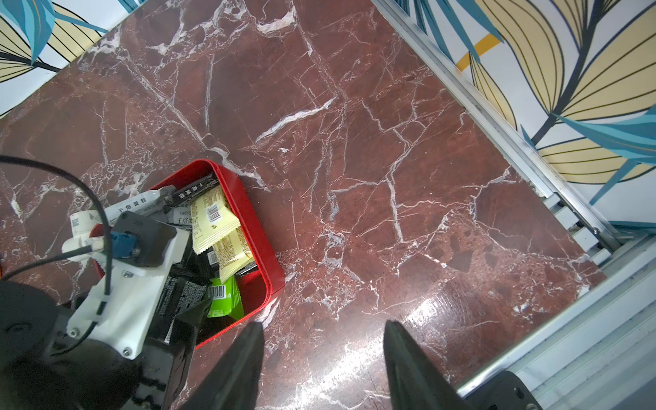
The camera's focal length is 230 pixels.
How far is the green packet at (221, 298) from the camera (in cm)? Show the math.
Actual span ≈ 3.5 cm
Edge pixels: (210, 298), (240, 298)
Apparent span = 240 − 210 = 30 px
Depth = focal length × actual span / apparent span = 230 × 3.5 / 30 = 26.8 cm
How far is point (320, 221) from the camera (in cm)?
31.3
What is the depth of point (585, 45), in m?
0.218
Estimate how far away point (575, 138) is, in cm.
27.6
